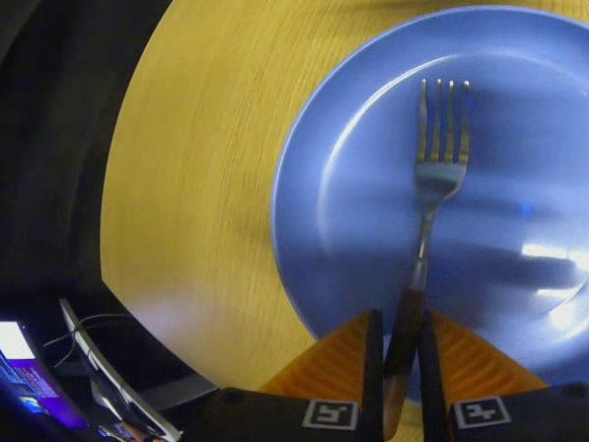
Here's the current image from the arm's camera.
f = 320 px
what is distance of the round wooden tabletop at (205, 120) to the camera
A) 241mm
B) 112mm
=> A) 241mm
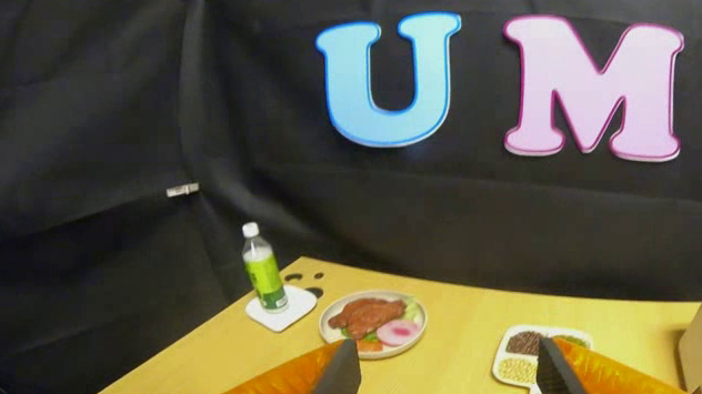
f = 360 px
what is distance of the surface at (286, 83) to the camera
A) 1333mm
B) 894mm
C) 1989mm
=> B) 894mm
